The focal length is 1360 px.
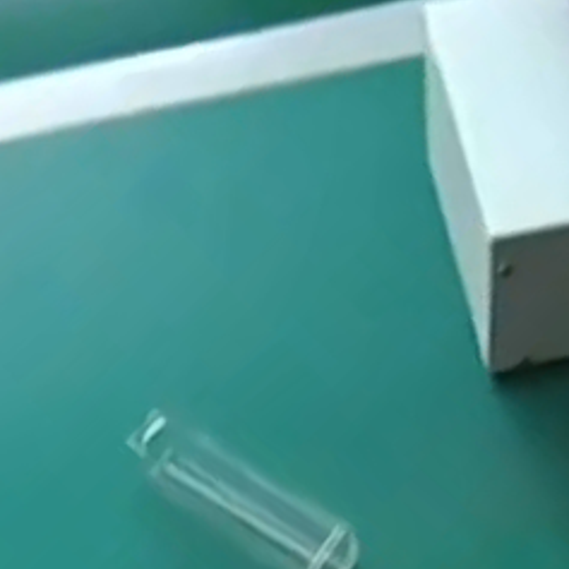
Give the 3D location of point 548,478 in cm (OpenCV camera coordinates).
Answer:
(12.0, 8.9, 60.9)

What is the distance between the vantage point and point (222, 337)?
0.636 metres

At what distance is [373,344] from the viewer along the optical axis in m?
0.620

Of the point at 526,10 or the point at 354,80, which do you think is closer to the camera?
the point at 526,10

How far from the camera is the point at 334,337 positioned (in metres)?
0.625

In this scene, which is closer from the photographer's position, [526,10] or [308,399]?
[526,10]

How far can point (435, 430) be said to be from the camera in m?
0.617

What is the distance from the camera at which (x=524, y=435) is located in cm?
60.6

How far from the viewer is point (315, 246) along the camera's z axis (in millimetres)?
626

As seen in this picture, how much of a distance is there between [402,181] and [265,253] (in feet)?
0.233

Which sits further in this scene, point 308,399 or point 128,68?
point 128,68

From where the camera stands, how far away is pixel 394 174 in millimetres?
628

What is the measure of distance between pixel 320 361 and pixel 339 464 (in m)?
0.051

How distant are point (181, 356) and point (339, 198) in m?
0.104

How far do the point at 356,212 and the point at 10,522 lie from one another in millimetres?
212

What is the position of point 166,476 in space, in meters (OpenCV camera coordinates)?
(-0.048, 0.078, 0.559)

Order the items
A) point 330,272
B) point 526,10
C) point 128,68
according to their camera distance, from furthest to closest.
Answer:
1. point 128,68
2. point 330,272
3. point 526,10

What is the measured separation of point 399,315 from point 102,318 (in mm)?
139

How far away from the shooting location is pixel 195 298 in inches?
25.04

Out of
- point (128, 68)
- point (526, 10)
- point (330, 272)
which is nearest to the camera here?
point (526, 10)

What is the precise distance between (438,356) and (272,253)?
0.294 ft

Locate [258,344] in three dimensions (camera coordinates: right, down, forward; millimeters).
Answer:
(-12, 28, 633)

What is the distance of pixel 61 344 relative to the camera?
0.644m
